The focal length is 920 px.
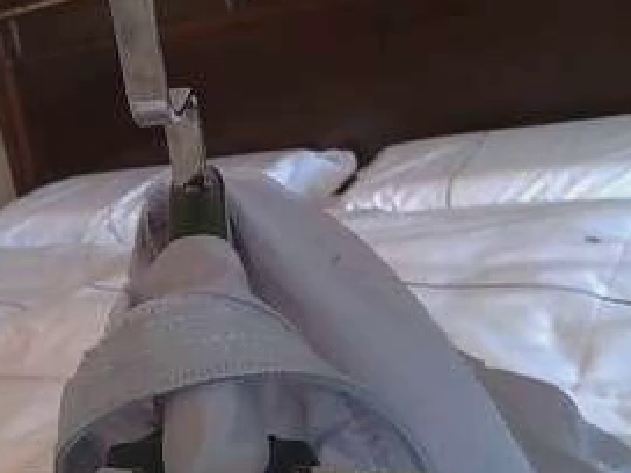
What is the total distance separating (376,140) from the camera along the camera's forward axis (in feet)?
6.563

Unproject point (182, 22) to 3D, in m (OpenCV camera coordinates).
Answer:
(-0.306, -0.490, 2.073)

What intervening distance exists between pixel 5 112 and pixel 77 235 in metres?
0.641

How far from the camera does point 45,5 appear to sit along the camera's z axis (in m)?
2.178

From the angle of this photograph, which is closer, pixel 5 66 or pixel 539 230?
pixel 539 230

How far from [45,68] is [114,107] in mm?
223

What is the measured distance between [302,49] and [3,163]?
3.215 feet

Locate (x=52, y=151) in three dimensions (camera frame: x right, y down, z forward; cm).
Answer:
(-68.9, -22.3, 232.8)

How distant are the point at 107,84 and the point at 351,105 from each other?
24.48 inches

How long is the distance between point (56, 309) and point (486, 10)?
1.065 metres

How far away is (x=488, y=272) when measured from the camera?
104.8 centimetres

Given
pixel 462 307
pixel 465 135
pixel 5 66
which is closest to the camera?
pixel 462 307

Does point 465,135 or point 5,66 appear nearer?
point 465,135

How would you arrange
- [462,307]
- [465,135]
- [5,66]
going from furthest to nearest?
[5,66] > [465,135] > [462,307]

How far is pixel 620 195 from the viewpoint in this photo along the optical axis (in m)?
1.356

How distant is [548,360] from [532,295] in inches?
4.72

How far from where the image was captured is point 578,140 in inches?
62.95

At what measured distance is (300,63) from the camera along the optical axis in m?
2.005

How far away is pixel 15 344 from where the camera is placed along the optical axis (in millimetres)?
1166

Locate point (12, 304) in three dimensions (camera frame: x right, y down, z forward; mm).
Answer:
(-444, 101, 1294)

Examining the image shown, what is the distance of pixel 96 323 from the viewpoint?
1.135 meters

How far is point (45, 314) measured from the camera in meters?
1.196
